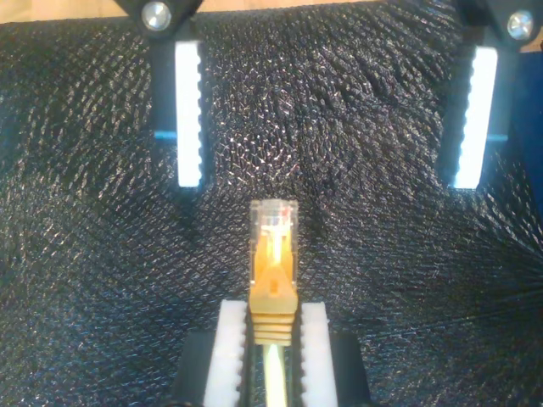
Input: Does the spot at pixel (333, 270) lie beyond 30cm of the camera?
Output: Yes
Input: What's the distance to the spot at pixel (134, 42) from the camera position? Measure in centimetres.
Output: Roughly 50.7cm.
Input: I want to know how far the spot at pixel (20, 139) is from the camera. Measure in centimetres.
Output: It's roughly 47.3cm from the lens.
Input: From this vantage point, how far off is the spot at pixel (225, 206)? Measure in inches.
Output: About 18.2in from the camera.
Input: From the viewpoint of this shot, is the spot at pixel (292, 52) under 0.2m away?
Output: No
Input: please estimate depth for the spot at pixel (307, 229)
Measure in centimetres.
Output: 46.0cm from the camera.
